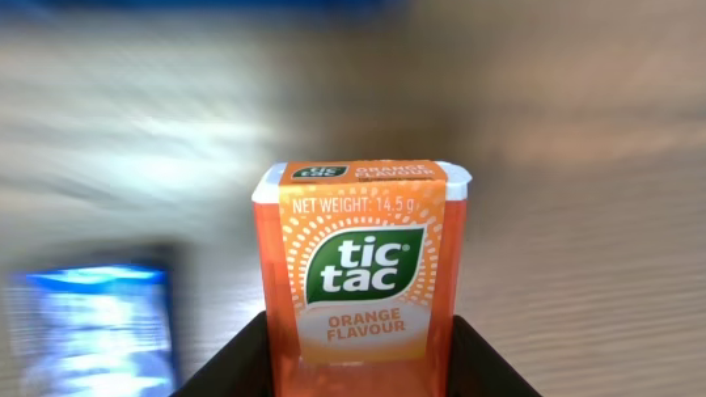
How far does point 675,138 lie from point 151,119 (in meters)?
0.220

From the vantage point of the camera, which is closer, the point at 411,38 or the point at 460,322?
the point at 460,322

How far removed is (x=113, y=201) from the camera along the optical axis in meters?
0.157

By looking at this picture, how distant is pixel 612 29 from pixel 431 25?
0.078 metres

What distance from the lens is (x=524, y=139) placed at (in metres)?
0.176

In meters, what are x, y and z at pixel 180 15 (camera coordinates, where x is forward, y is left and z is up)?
(0.149, 0.062, 0.066)

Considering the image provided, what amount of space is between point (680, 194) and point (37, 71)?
0.267 m

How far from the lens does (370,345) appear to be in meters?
0.084

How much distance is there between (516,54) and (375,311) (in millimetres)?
134

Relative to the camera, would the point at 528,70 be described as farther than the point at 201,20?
Yes

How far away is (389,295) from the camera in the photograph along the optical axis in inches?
3.20

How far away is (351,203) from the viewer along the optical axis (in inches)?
2.96

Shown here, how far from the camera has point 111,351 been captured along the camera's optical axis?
0.148 metres

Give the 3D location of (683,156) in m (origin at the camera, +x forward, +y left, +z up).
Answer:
(0.189, -0.149, 0.019)

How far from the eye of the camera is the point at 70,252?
0.158m

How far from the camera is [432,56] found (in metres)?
0.165

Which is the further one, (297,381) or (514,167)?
(514,167)
